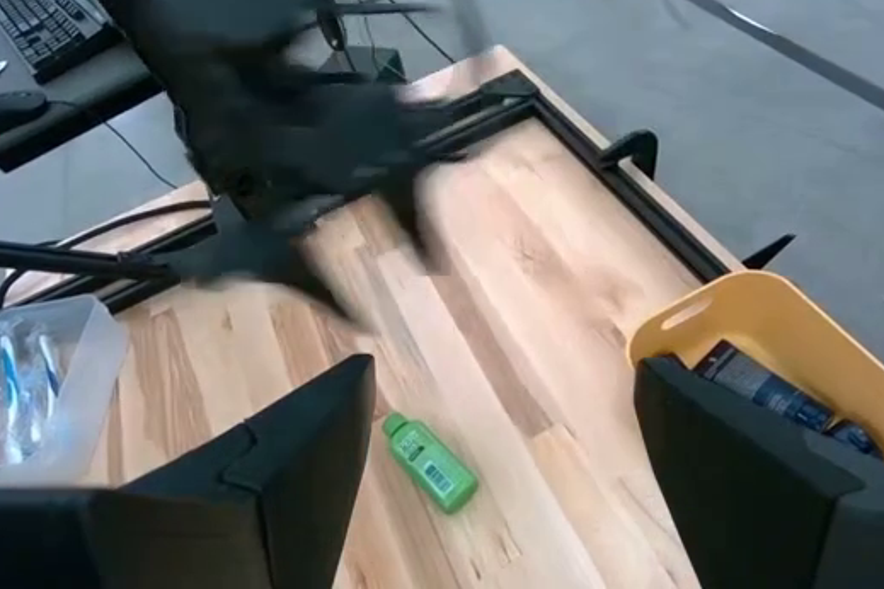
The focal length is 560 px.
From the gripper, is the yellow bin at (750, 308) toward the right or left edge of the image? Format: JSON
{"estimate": "right"}

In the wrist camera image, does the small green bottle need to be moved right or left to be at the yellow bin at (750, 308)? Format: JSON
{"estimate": "right"}

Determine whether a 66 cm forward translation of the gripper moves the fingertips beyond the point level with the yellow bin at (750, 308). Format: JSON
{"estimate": true}

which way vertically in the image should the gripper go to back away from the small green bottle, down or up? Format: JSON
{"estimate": "up"}

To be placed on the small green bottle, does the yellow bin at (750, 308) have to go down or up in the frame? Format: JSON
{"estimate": "down"}

